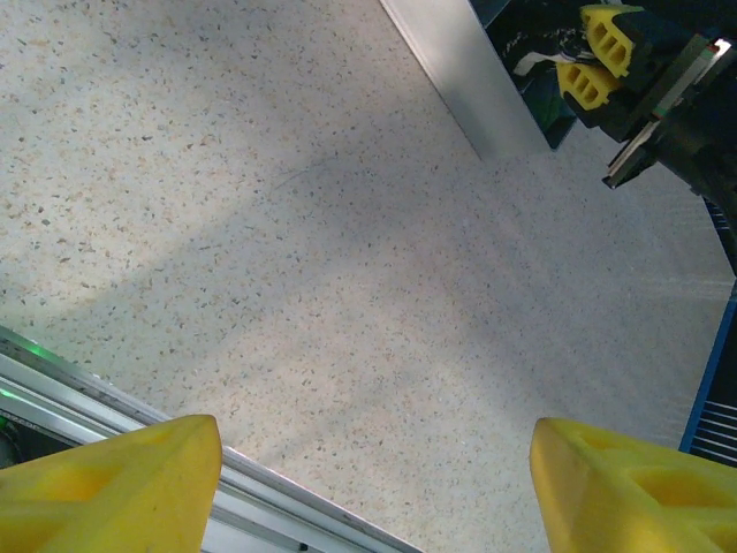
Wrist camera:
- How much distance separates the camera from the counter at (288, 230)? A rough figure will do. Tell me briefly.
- Looks like 13 inches.
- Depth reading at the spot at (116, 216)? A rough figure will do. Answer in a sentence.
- It's roughly 11 inches from the lens.
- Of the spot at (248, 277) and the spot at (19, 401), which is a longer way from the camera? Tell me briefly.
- The spot at (248, 277).
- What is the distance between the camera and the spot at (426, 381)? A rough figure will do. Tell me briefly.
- Close to 17 inches.
